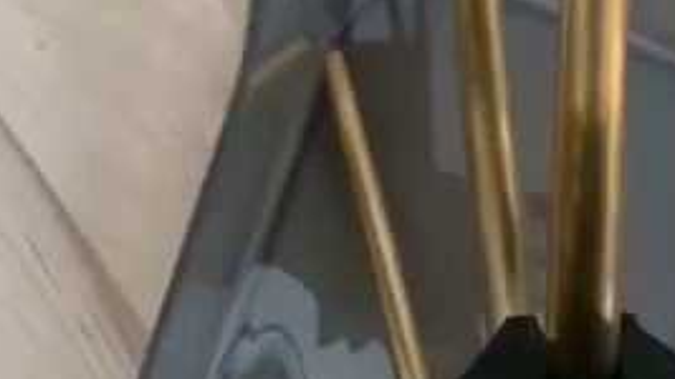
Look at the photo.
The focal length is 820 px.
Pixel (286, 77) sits 6.5 inches from the camera.
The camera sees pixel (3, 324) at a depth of 6.8 inches.
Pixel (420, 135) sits 6.5 inches from the camera.
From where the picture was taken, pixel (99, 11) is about 6.6 inches away.
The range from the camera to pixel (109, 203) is 6.7 inches.
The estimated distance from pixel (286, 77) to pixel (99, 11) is 1.4 inches.
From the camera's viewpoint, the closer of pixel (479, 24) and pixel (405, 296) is pixel (479, 24).
